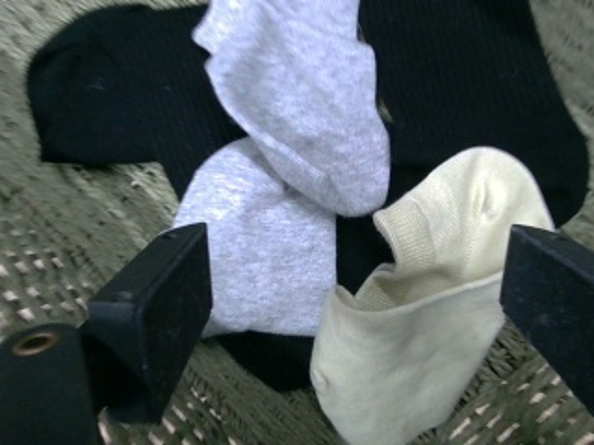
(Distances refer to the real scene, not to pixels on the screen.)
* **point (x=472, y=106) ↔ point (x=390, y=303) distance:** 9.2 centimeters
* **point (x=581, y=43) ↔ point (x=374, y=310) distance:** 14.8 centimeters
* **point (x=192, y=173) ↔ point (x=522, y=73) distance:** 15.0 centimeters
